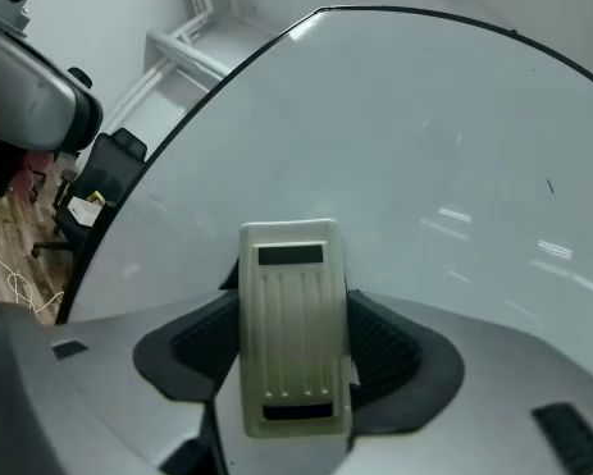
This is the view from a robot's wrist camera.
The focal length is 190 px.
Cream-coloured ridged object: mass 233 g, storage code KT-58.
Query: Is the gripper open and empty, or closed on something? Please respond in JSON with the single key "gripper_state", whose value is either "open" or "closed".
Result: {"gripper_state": "closed"}
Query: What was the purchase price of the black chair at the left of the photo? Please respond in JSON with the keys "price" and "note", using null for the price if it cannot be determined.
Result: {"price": null, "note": "The price of the chair cannot be determined from the photo."}
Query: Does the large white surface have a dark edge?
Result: Yes, the large white surface has a dark edge.
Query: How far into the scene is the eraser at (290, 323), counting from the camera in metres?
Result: 0.09 m.
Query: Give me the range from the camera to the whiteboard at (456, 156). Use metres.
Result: 0.11 m.
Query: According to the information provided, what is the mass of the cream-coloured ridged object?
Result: Its mass is 233 g.
